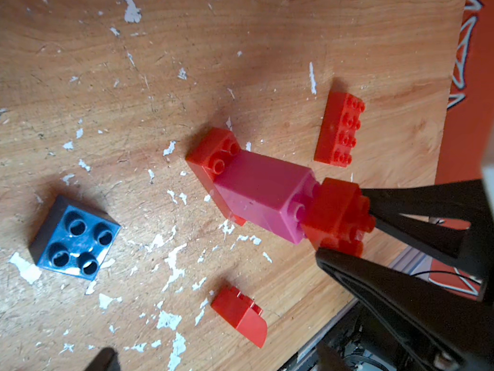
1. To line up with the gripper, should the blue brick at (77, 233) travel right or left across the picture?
Right.
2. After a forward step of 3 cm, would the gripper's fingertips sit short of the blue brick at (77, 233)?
Yes.
